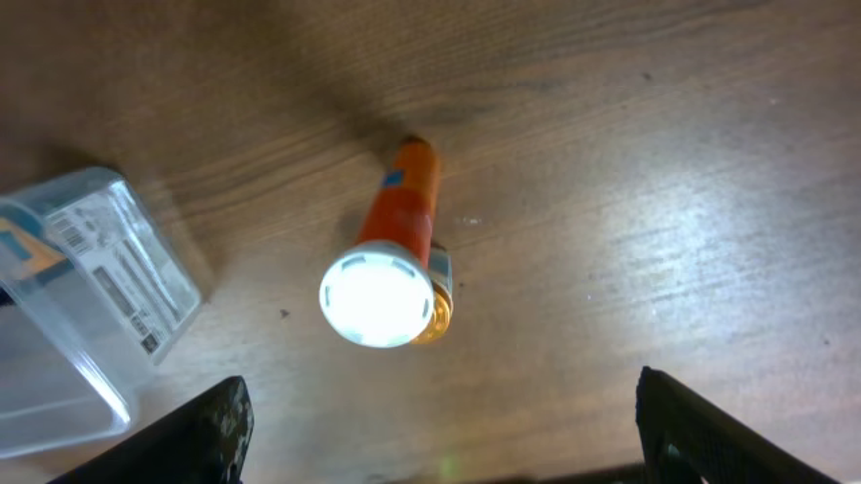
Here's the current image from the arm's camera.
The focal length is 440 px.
### Which way is the white cap from the hand, and how far along each of the hand's axes? I need it in meters.
left: 0.015 meters, up: 0.007 meters, forward: 0.037 meters

### Left or right of the gripper: the container seen at x=100, y=295?
left

### What is the forward (approach-axis) distance from the jaw tips to the container seen at x=100, y=295? I need it in meters.
roughly 0.115 meters

